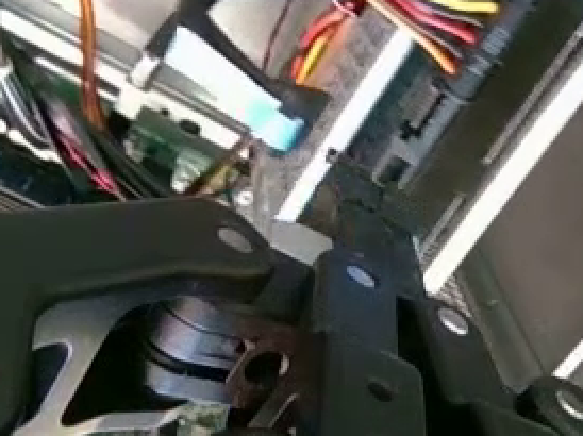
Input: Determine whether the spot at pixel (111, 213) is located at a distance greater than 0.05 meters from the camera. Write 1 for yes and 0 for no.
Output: 1
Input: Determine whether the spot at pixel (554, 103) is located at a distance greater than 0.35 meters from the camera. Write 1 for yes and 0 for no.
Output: 0
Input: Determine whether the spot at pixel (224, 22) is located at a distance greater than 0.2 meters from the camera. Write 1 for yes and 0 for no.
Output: 1
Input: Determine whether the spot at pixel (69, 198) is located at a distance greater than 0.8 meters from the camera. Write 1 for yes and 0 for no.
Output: 0
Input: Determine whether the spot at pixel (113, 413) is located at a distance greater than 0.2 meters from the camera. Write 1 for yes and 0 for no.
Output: 0
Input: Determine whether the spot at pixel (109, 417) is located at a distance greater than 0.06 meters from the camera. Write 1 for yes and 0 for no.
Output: 1
